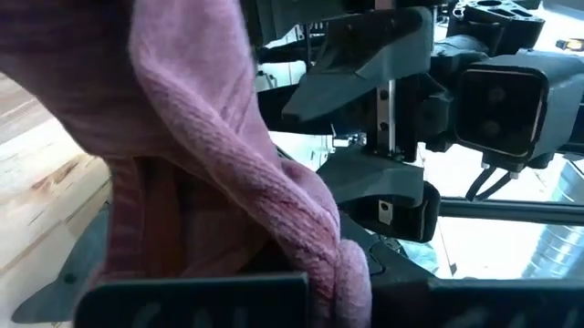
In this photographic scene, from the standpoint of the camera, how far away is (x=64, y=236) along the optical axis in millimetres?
327

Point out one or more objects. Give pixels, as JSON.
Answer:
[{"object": "maroon hat", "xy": [310, 246]}]

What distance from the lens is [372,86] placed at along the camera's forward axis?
0.448 feet

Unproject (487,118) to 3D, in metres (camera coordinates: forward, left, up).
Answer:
(0.157, -0.104, 0.026)

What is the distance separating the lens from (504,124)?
0.152m

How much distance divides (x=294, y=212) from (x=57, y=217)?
1.177 feet

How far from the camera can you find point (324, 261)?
0.067 m

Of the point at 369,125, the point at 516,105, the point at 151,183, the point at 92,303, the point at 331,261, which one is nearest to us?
the point at 92,303

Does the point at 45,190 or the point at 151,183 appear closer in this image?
the point at 151,183

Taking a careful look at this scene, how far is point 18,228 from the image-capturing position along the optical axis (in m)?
0.282

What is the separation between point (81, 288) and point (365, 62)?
322 mm

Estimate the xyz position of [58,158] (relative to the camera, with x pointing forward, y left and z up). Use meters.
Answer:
(0.321, 0.258, 0.009)

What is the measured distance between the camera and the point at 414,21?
132mm

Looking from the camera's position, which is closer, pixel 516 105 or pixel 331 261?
pixel 331 261

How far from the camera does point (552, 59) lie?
0.150 meters

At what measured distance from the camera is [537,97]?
0.447 ft

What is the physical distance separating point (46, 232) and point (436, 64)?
392 mm
